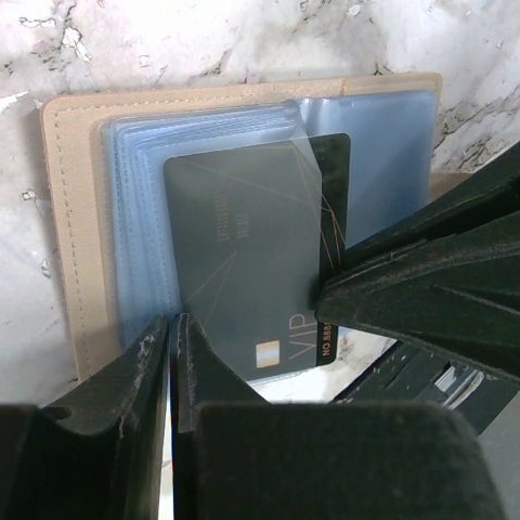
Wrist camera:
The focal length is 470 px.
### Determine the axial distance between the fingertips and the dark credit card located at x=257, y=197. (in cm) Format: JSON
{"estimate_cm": 2.4}

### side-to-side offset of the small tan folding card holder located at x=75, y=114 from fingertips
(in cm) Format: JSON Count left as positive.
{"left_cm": 2.4}

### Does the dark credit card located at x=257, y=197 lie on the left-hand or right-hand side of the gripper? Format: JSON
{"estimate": "right"}

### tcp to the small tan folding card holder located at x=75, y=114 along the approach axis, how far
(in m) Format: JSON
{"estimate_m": 0.025}

